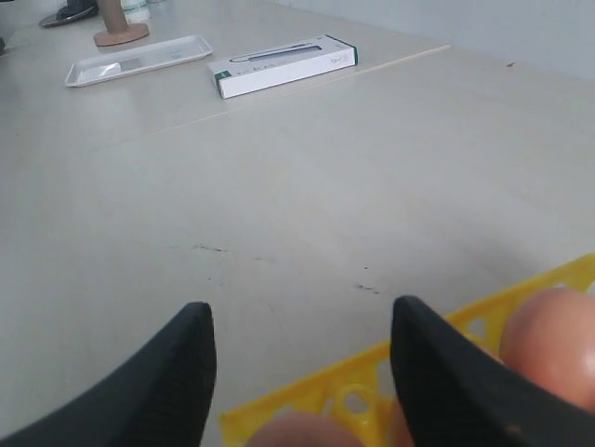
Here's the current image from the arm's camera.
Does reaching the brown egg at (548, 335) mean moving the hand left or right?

right

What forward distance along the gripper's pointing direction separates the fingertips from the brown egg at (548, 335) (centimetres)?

2.0 centimetres

